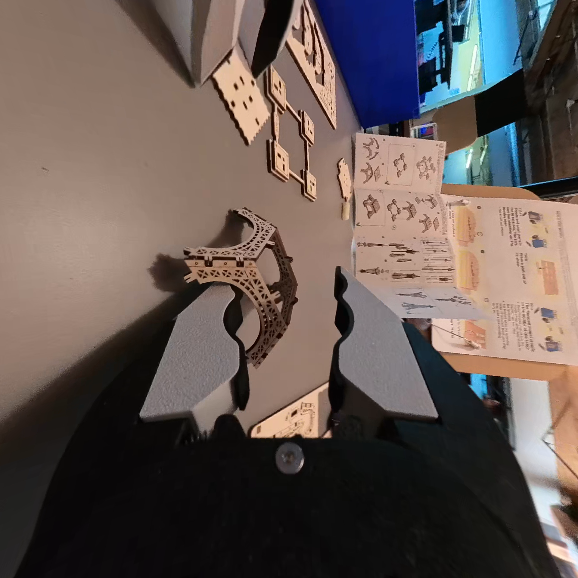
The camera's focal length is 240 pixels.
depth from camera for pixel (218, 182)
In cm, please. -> Around 14.4 cm.
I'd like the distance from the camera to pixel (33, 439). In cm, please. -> Around 7.4 cm.
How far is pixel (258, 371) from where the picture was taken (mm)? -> Around 171 mm.
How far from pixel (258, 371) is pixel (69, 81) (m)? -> Around 0.166 m.
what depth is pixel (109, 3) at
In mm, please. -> Around 96 mm.
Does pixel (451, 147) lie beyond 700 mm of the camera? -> Yes.
